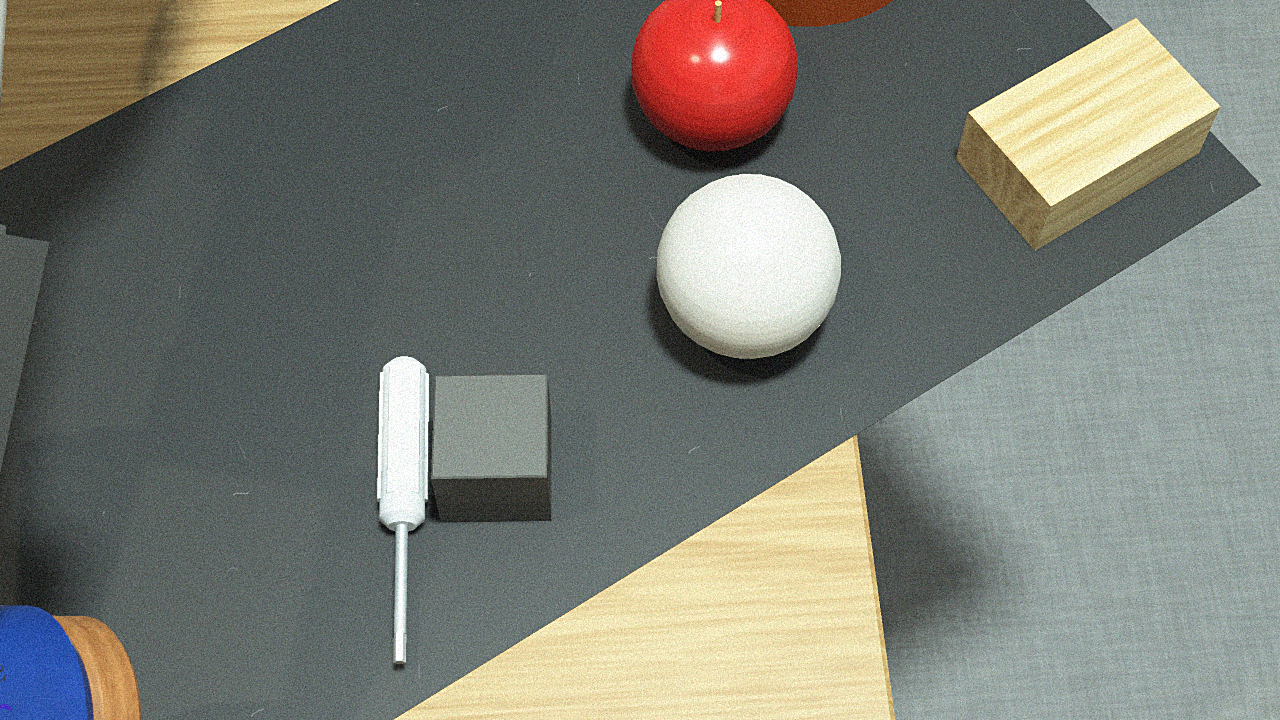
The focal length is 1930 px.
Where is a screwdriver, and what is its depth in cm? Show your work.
Position in the image: (402, 470)
Endpoints: (400, 663), (403, 357)
Apparent size = √((403 - 400)² + (663 - 357)²) = 306 px
Real size ≈ 11.3 cm
Distance = focal length × real size / apparent size = 1930 × 11.3 / 306 = 71.3 cm
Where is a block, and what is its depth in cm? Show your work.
Position in the image: (1085, 132)
Endpoints: (984, 191), (1186, 71)
Apparent size = √((1186 - 984)² + (191 - 71)²) = 235 px
Real size ≈ 8.9 cm
Distance = focal length × real size / apparent size = 1930 × 8.9 / 235 = 73.1 cm
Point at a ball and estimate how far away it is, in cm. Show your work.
Position in the image: (748, 266)
Endpoints: (749, 174), (749, 358)
Apparent size = 358 - 174 = 184 px
Real size ≈ 6.5 cm
Distance = focal length × real size / apparent size = 1930 × 6.5 / 184 = 68.2 cm
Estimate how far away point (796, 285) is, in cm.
66.9
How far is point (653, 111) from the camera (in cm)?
73.1
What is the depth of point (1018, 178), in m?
0.721
